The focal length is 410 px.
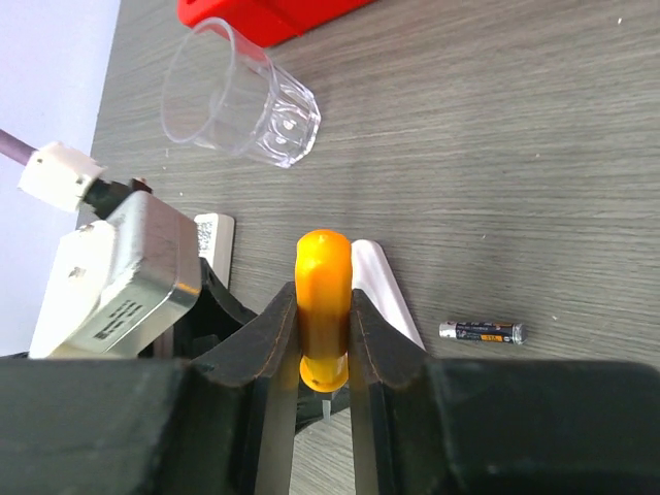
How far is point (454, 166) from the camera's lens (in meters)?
0.233

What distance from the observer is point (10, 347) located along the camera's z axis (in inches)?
24.20

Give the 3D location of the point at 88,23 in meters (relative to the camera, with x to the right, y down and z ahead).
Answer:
(-0.388, -0.356, 0.636)

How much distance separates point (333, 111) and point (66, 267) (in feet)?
0.716

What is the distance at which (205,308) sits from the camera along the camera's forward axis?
19.0 cm

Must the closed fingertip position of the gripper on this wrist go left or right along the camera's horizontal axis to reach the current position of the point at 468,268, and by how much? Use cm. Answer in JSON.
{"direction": "right", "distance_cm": 7.7}

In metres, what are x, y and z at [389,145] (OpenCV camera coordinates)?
(0.038, -0.066, 0.263)

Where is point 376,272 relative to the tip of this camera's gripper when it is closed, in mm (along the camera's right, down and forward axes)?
(30, -3, 91)

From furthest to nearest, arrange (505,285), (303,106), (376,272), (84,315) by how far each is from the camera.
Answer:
(303,106) > (376,272) > (505,285) > (84,315)

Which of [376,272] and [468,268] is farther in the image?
[376,272]

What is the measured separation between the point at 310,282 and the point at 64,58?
2.354 feet

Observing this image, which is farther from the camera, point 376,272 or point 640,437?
point 376,272

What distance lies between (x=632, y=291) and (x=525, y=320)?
0.151ft

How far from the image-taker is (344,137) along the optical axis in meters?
0.288

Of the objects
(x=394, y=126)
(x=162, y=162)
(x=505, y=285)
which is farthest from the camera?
(x=162, y=162)

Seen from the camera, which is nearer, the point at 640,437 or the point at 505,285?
the point at 640,437

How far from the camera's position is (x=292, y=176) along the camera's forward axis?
31.7 cm

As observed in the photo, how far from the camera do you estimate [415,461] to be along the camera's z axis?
0.113ft

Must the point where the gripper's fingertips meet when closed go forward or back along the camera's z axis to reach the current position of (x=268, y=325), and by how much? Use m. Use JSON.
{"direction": "back", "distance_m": 0.046}

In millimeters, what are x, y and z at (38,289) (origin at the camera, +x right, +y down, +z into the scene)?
(-462, 67, 630)

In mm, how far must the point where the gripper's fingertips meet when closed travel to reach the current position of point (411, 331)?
93

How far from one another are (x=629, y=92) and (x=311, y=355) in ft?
0.609

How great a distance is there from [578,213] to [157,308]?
0.187 meters

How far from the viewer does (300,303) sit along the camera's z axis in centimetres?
11.7

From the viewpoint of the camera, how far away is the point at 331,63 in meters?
0.308

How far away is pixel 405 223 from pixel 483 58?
0.342 ft

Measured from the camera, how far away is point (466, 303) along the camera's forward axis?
0.714ft
